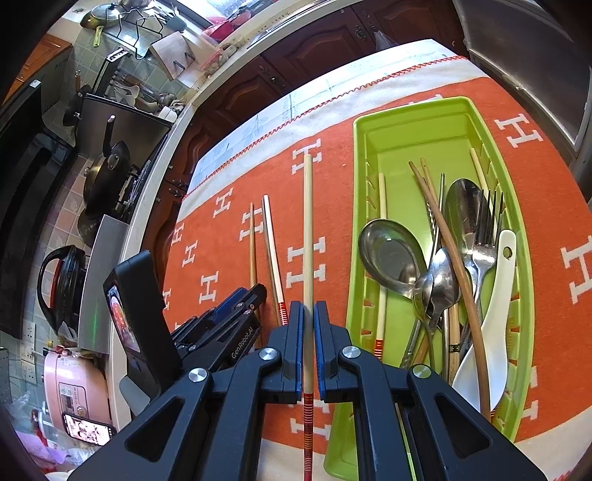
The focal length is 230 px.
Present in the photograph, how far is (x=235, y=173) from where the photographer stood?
38.2cm

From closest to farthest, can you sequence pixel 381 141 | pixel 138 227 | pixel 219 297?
pixel 381 141 < pixel 219 297 < pixel 138 227

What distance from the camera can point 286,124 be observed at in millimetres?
340

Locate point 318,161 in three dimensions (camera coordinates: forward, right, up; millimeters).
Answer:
(265, 16, 114)

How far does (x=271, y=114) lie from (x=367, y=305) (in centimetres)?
42.5

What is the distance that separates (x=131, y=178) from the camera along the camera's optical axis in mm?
667

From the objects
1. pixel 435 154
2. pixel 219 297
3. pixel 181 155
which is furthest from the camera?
pixel 181 155

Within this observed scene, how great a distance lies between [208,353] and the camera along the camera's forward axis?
0.12 meters

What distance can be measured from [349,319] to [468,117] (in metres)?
0.20

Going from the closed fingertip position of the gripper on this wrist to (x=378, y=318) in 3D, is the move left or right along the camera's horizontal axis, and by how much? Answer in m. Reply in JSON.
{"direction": "right", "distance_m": 0.054}

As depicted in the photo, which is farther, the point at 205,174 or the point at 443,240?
the point at 205,174

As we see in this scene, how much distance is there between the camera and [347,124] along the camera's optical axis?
0.26 meters

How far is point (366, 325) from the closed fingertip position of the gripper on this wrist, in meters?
0.05

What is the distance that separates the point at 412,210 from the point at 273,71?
80.3 centimetres

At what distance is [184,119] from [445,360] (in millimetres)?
961

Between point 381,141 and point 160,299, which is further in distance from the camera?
point 381,141

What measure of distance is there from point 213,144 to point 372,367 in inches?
37.48

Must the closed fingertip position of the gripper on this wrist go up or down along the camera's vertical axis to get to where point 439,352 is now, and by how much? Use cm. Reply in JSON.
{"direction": "down", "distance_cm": 3.4}

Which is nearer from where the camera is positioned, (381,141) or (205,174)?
(381,141)

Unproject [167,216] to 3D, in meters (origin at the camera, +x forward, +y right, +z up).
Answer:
(0.564, -0.403, 0.108)

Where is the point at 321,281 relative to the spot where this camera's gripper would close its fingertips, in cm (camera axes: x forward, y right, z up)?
(8.0, 1.4, 1.0)

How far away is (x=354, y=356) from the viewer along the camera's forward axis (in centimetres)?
7.6

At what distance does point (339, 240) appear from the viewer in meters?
0.21

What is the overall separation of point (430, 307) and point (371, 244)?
2.35 inches

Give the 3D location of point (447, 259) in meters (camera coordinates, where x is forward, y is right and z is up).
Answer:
(0.134, 0.097, -0.004)

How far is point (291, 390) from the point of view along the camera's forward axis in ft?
0.22

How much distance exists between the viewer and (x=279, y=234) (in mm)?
261
